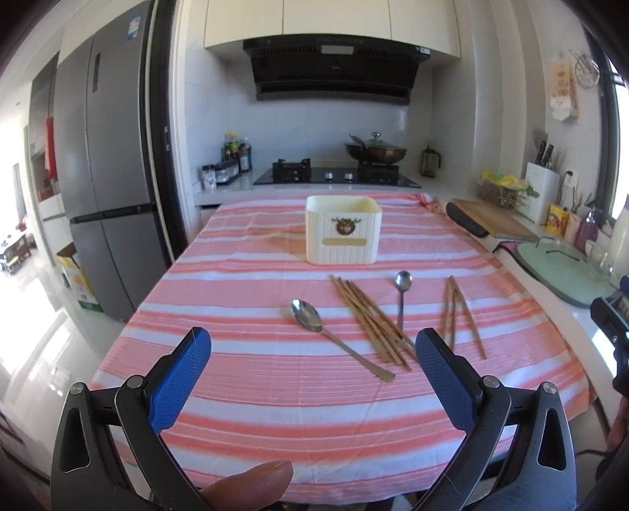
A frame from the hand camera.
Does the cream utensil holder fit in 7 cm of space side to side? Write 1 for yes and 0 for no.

0

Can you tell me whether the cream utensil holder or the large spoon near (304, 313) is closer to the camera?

the large spoon

